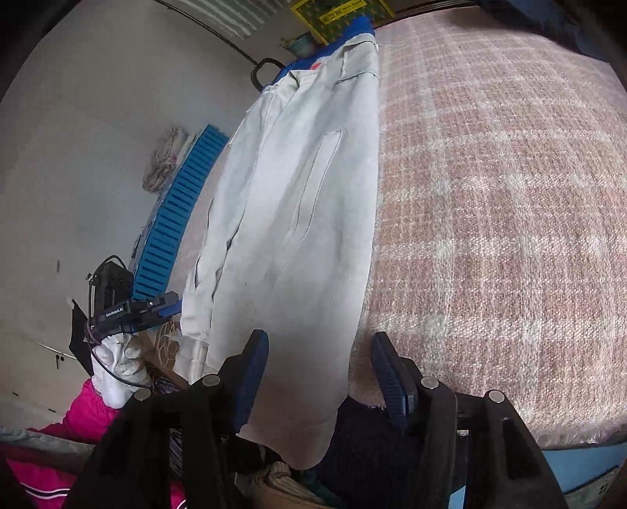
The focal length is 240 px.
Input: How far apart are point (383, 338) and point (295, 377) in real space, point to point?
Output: 7 cm.
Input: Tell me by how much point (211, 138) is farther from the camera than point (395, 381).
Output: 171 cm.
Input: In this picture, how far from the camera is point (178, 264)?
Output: 56 cm.
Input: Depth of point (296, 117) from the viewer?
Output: 25 cm.
